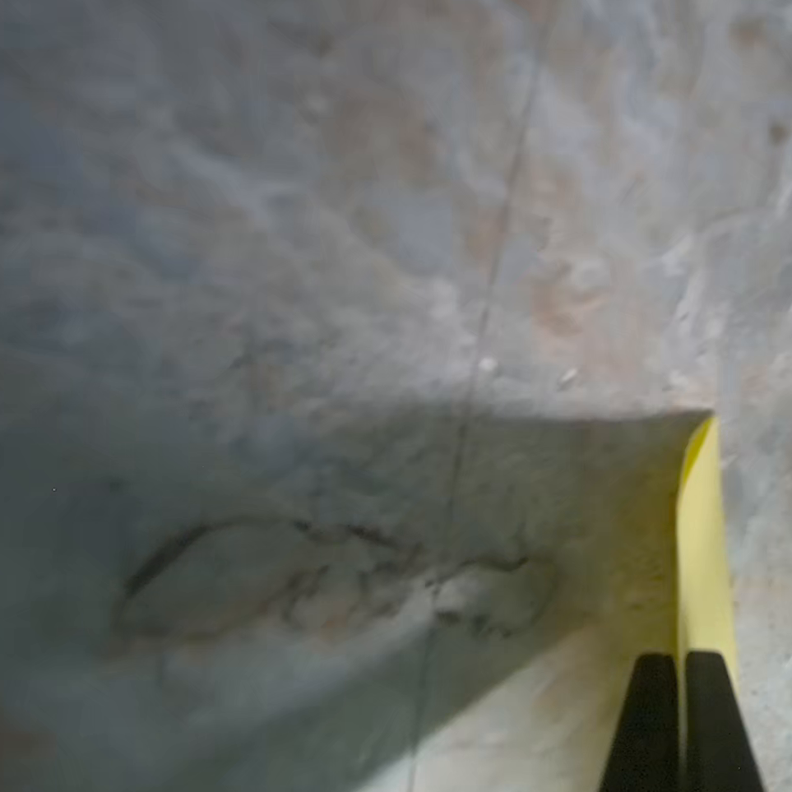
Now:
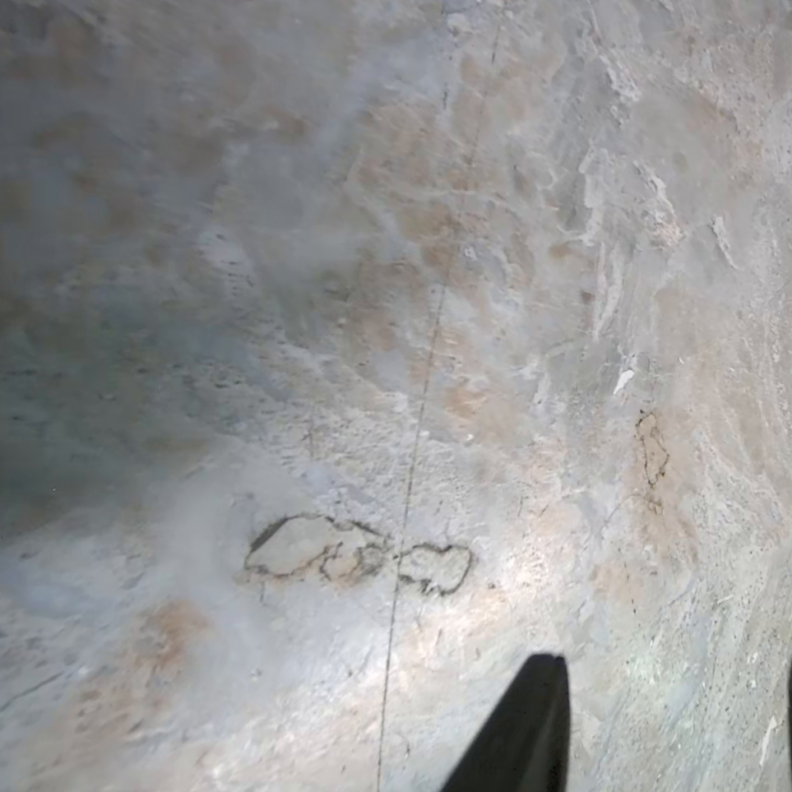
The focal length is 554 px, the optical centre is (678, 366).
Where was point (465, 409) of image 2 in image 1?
[562, 321]
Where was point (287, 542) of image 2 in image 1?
[210, 573]
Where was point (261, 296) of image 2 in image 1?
[94, 2]
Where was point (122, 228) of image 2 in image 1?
out of view
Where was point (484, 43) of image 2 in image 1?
out of view
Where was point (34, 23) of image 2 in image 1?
out of view
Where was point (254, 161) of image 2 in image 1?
out of view
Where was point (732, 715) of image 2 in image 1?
out of view
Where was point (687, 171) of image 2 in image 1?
out of view
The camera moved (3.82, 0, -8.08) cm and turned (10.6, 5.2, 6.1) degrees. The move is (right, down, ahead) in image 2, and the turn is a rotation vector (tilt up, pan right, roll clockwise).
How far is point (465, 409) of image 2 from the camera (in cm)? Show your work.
In image 1: (562, 321)
Lens distortion: small
Corrected for the turn = (562, 321) rotated by (-10.6, -5.2, -6.1) degrees = (509, 440)
Shift in x = 509 - 465 = 44 px
Pixels from centre = 509 - 678 = -169 px
Depth = (focal length * move right - pixels from centre * move ahead) / shift = (554 * 3.82 - (-169) * (-8.08)) / 44 = (2116.28 - 1365.52) / 44 = 750.76 / 44 = 17.1 cm
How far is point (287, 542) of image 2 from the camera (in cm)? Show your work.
In image 1: (210, 573)
Lens distortion: small, but non-square pixels can throw off triangulation
Depth ≈ 13.5 cm
